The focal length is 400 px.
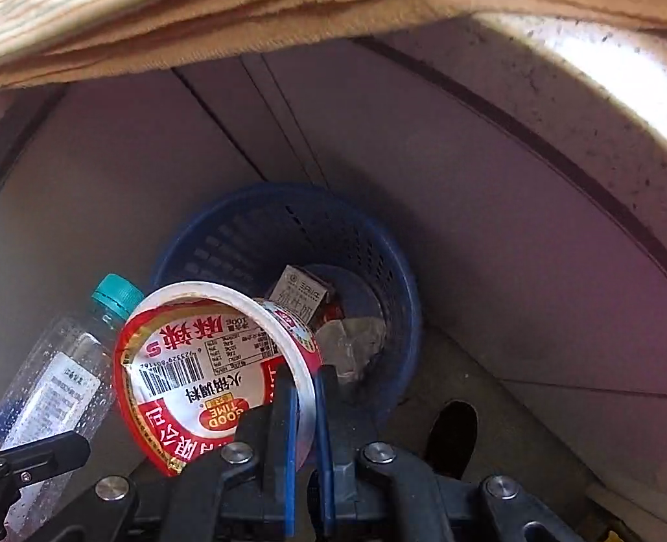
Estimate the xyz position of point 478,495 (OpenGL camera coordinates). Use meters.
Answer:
(0.031, -0.045, -0.069)

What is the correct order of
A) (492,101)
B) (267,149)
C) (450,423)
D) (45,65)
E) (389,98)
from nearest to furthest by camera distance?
(492,101)
(45,65)
(389,98)
(267,149)
(450,423)

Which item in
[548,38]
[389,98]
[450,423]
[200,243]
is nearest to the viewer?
[548,38]

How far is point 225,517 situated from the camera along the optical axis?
0.208 feet

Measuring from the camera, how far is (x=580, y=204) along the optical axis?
144 mm

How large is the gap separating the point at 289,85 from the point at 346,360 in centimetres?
34.1

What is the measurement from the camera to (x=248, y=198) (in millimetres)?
359

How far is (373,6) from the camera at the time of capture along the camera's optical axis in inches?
3.62

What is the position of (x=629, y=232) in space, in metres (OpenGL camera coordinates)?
(0.120, 0.015, -0.129)

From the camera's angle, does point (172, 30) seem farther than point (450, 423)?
No

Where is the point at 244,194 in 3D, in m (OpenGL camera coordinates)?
(-0.081, 0.070, -0.355)

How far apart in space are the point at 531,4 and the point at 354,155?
0.259m

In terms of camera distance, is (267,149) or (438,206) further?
(267,149)

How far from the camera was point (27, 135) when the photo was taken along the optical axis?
20.4cm

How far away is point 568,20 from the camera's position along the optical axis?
74mm

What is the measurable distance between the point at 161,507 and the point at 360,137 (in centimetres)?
27.2

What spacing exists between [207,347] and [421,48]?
12.6 centimetres

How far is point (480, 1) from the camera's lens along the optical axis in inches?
3.11

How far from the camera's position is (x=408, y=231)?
1.298 feet

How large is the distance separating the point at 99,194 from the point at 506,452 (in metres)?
0.832

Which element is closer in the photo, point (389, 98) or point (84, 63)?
point (84, 63)

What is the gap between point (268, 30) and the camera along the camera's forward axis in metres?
0.111

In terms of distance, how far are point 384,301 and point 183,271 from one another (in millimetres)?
247
